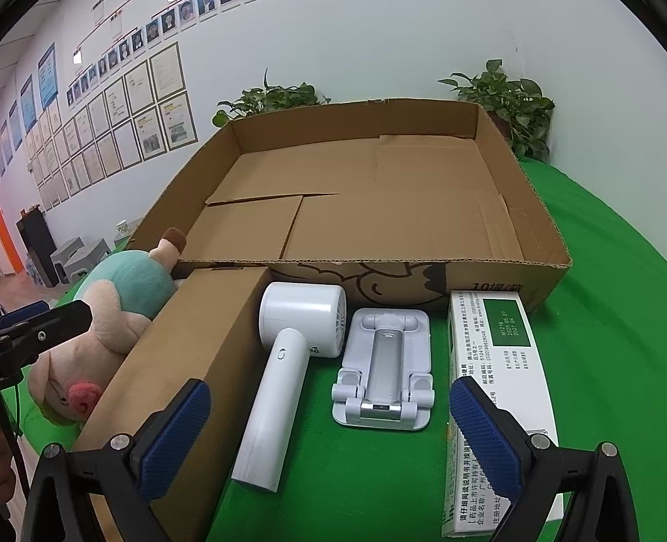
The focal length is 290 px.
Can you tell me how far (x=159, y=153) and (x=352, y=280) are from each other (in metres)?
2.110

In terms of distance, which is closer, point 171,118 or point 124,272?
point 124,272

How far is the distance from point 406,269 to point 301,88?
1399 mm

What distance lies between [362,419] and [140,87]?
7.673ft

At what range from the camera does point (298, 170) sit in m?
0.425

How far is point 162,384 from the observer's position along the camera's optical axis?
0.449 feet

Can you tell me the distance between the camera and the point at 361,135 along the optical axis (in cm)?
48.1

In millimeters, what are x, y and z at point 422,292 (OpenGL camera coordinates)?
(68, -16, -215)

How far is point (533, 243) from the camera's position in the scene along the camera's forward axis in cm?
22.9

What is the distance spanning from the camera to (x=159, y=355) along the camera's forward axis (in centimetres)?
15.5

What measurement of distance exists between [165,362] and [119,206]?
8.715 feet

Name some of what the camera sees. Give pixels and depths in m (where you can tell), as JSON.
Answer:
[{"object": "white folding stand", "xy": [382, 373], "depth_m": 0.175}, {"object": "long brown carton", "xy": [197, 368], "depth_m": 0.146}, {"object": "white handheld fan", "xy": [286, 368], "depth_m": 0.170}, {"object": "big open cardboard box", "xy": [375, 203]}]

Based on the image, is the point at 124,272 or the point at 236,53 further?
the point at 236,53

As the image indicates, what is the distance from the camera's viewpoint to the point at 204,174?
0.395 metres

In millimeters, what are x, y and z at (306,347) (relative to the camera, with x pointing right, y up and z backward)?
(-18, -51, -187)

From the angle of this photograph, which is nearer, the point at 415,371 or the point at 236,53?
the point at 415,371

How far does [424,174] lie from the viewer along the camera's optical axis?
0.375 metres

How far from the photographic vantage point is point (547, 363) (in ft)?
0.587
